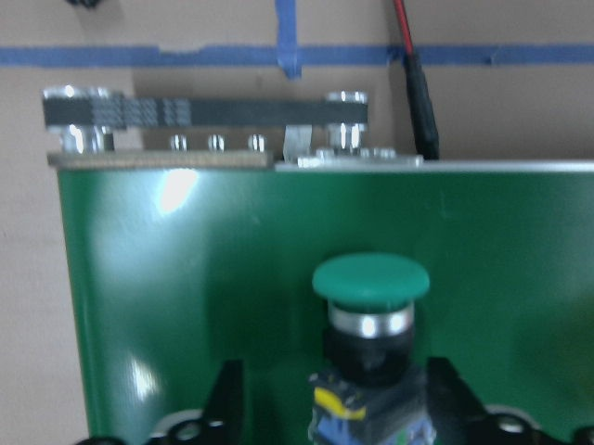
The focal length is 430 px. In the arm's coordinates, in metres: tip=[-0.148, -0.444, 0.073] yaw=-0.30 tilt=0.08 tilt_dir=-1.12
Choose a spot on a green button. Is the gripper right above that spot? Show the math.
Green button: pixel (359, 282)
Spot straight below the gripper: (332, 378)
Offset right in the picture ≈ 0.009 m
Offset up in the picture ≈ 0.039 m
Picture right, in the arm's axes = (cos(yaw), sin(yaw)) = (cos(-0.30), sin(-0.30)) = (0.955, -0.296)
Picture up, in the arm's axes = (-sin(yaw), cos(yaw)) = (0.296, 0.955)
Move = offset right * picture right + offset up * picture up = 0.009 * (0.955, -0.296) + 0.039 * (0.296, 0.955) = (0.020, 0.035) m
Goal = tip + move = (-0.148, -0.444) + (0.020, 0.035) = (-0.128, -0.409) m
Length of the move = sqrt(0.020^2 + 0.035^2) = 0.040 m
Lined up (within 0.02 m)? 0.040 >= 0.02, so no
